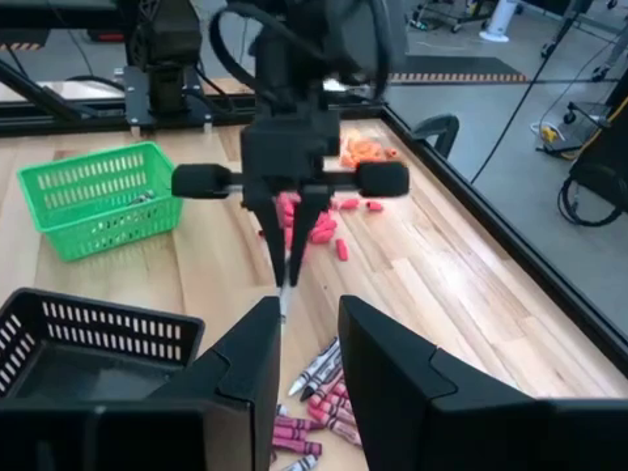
[request] Which is closer to the hand's fingertips, the thin crayon at pixel (x=306, y=374) or the black basket at pixel (x=64, y=347)?
[reply] thin crayon
